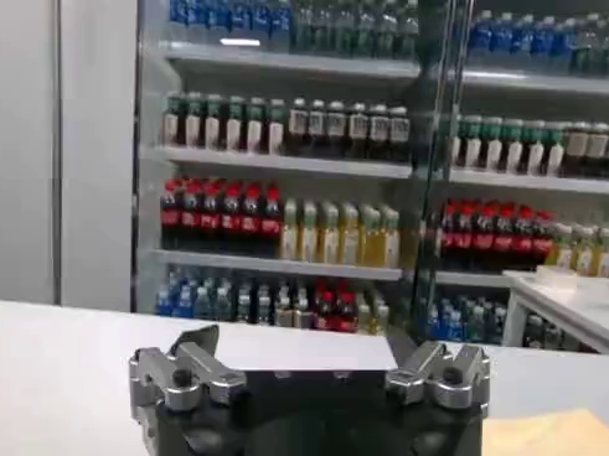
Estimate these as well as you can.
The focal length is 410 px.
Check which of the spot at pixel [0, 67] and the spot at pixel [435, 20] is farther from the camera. spot at pixel [0, 67]
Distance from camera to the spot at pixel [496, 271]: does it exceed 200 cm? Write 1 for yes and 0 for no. 0
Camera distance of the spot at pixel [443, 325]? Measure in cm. 149
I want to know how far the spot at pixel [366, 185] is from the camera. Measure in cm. 176
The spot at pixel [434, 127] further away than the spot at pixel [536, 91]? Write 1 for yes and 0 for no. 0
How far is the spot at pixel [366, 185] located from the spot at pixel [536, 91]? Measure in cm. 70
